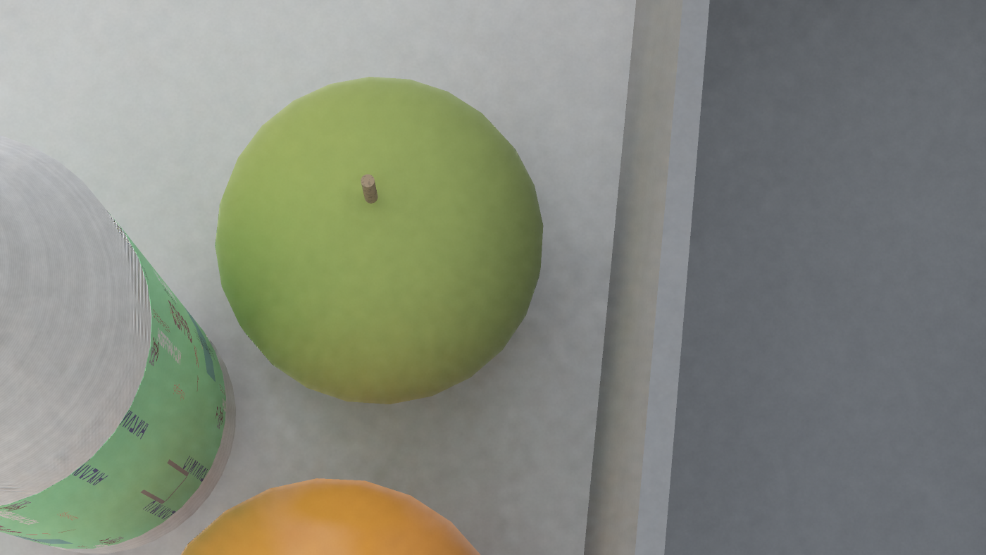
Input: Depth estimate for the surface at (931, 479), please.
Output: Approximately 34.4cm
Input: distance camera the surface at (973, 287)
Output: Approximately 35.5cm
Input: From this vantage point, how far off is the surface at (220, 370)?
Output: Approximately 33.4cm
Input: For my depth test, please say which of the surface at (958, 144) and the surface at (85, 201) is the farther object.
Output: The surface at (958, 144)
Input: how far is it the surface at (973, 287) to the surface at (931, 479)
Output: Approximately 4.5cm
